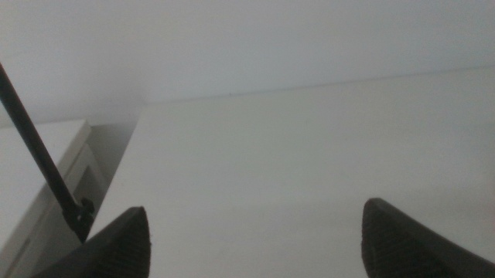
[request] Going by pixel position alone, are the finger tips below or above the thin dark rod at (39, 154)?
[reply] below
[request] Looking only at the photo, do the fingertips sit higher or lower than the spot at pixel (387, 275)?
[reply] higher
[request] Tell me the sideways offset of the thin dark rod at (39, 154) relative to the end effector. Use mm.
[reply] 280 mm left
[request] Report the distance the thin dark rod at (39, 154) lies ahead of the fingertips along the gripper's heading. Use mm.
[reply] 330 mm
